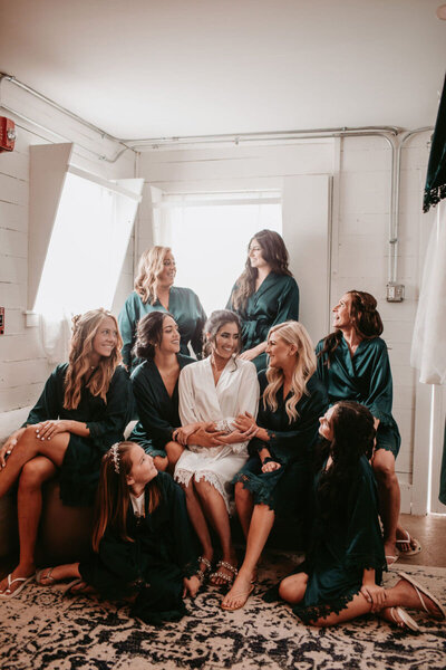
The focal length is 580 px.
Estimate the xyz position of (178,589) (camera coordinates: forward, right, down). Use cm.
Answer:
(235, -18, 103)

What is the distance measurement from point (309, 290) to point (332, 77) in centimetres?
145

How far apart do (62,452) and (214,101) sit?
2.21m

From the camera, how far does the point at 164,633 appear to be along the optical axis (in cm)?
215

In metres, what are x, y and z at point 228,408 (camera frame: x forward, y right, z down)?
(2.95, 0.03, 0.37)

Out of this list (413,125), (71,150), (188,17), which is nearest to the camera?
(188,17)

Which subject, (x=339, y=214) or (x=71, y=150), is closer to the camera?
(x=71, y=150)

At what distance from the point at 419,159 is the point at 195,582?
10.1 ft

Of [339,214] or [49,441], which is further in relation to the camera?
[339,214]

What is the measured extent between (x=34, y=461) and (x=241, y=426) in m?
0.97

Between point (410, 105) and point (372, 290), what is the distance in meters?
1.22

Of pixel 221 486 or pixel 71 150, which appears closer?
pixel 221 486

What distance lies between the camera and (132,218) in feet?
13.4

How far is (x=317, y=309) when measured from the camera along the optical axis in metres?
4.07

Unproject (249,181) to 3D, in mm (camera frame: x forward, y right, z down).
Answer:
(4270, 194, -1133)

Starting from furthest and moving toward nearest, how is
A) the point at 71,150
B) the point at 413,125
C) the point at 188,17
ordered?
the point at 413,125 → the point at 71,150 → the point at 188,17

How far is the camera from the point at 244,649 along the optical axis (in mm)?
2057

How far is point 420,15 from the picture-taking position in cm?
241

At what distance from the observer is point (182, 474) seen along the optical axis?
8.87 ft

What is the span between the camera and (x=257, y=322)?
12.1ft

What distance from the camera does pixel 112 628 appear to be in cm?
218

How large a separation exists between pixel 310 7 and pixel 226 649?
8.17 feet

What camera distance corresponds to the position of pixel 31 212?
10.9 feet
